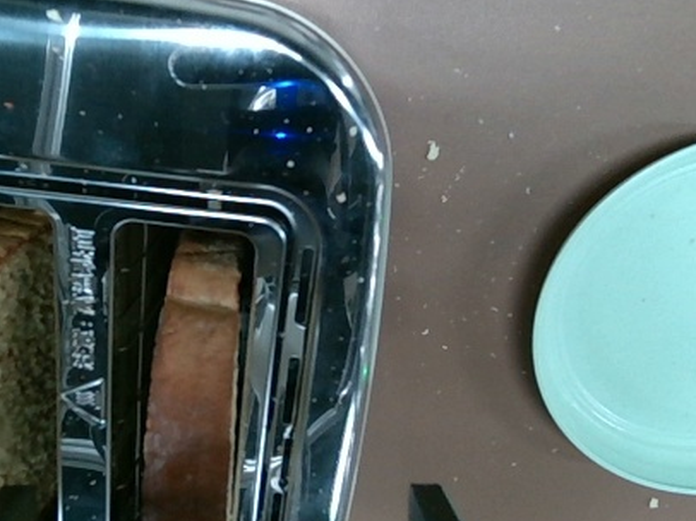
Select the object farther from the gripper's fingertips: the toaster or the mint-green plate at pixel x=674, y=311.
the mint-green plate
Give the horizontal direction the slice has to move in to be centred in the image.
right
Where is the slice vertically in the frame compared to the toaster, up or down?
down
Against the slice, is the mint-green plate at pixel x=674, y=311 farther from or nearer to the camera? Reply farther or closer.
farther
